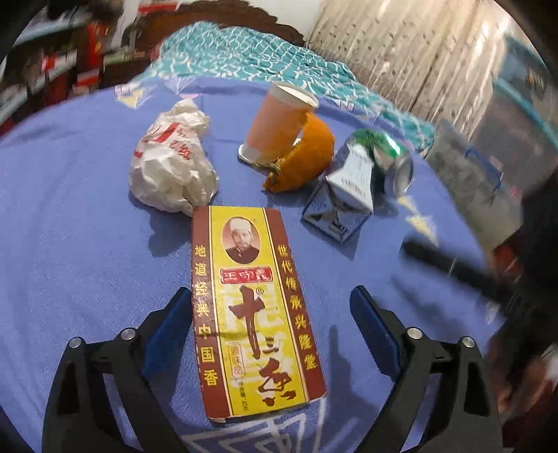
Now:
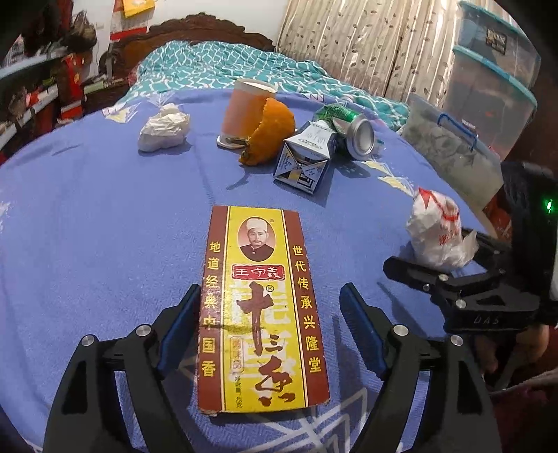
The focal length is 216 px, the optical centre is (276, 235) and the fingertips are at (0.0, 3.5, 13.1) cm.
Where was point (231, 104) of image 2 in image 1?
[263, 112]
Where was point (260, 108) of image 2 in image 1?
[295, 123]
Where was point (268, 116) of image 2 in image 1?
[307, 140]
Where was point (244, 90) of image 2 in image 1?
[281, 99]
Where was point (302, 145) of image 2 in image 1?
[345, 189]
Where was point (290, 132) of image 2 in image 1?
[328, 161]
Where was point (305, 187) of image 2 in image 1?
[336, 235]
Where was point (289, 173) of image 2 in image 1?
[321, 215]
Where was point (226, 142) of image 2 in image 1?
[250, 158]
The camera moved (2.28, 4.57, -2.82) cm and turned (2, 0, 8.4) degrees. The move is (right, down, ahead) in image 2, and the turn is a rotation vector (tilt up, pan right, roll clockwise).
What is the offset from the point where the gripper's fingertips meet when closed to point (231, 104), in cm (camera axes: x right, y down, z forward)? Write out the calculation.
Same point in image 1: (263, 112)
Lens distortion: too large to triangulate
Estimated depth ≈ 21.9 cm
Right of the camera ≈ -5.3 cm
Down from the camera ≈ -15.6 cm
From the fingertips = (right, down, depth) - fingertips = (-5.3, -15.6, 21.9) - (0.0, 3.5, 13.1) = (-5.3, -19.1, 8.8) cm
Between the fingers? no
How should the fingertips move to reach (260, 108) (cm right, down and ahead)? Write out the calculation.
Same point in image 1: (295, 123)
Lens distortion: too large to triangulate
Estimated depth ≈ 21.5 cm
Right of the camera ≈ -1.8 cm
Down from the camera ≈ -14.4 cm
From the fingertips = (right, down, depth) - fingertips = (-1.8, -14.4, 21.5) - (0.0, 3.5, 13.1) = (-1.8, -17.9, 8.4) cm
Between the fingers? no
